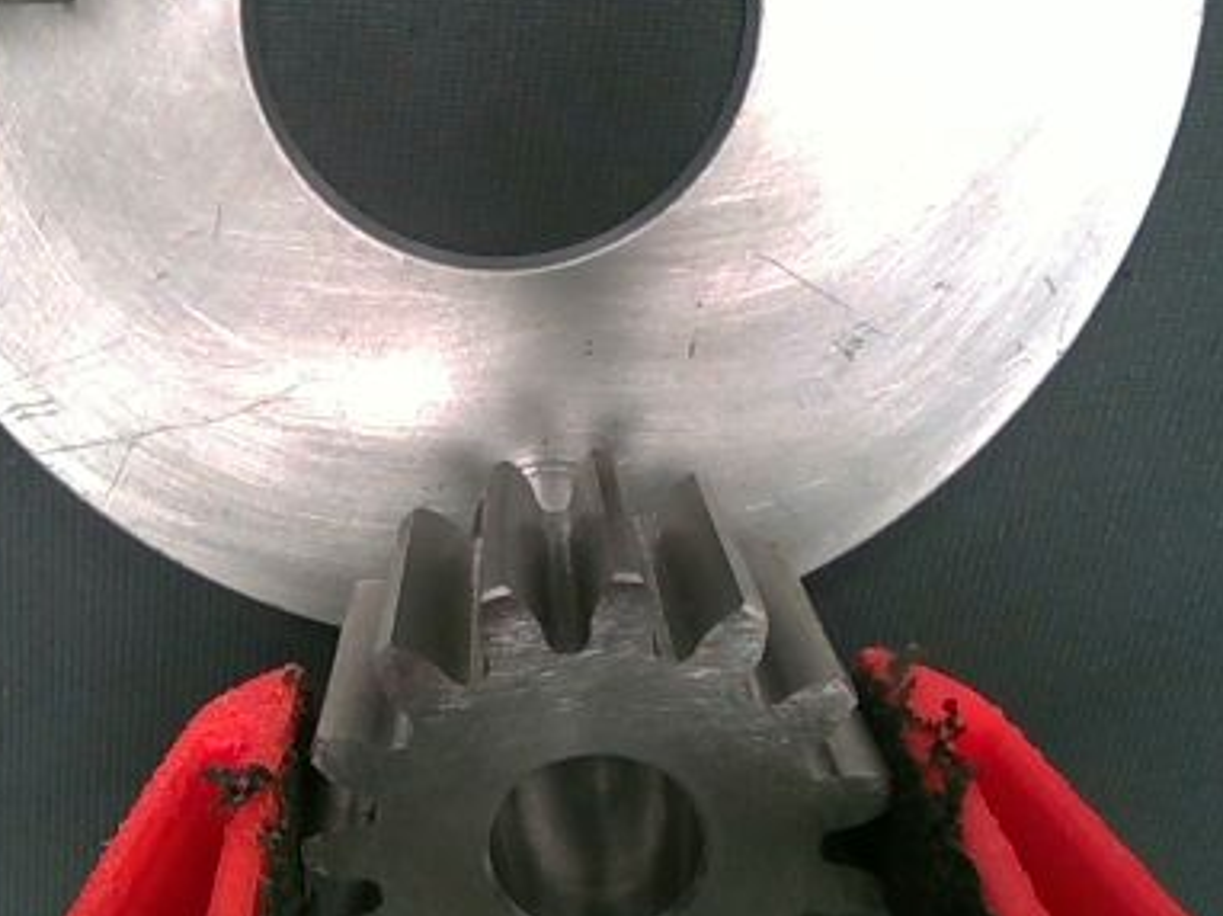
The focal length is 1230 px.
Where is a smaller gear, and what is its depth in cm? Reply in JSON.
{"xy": [597, 751], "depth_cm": 8.0}
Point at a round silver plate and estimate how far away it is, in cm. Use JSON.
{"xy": [254, 376], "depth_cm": 13.1}
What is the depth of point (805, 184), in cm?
12.5
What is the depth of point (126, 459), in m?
0.134
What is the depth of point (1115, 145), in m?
0.123
